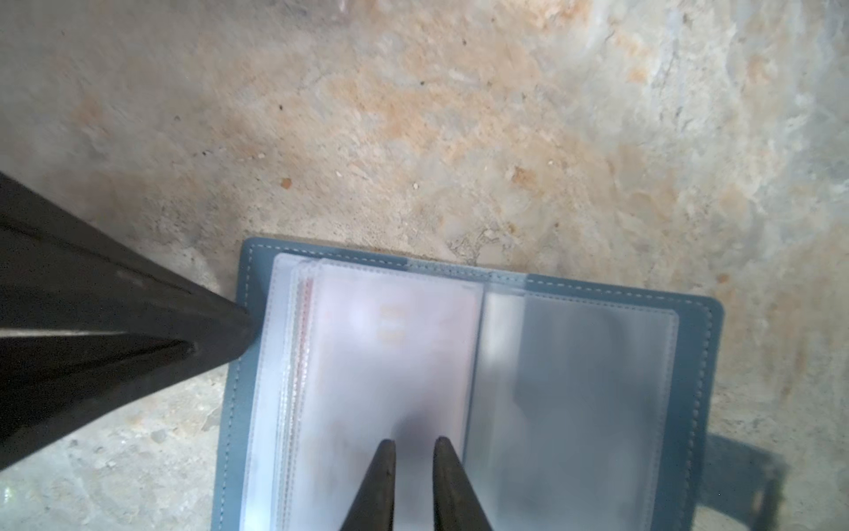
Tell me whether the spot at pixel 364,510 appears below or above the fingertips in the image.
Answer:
below
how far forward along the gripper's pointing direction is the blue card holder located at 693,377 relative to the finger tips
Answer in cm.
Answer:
2.5 cm
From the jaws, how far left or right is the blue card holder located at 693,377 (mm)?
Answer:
111 mm right
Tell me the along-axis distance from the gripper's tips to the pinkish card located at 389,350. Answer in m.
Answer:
0.019 m
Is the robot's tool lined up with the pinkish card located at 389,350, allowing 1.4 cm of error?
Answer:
no
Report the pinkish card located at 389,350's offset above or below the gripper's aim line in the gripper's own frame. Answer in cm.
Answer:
2.4 cm up
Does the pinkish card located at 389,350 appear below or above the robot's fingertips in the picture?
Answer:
above
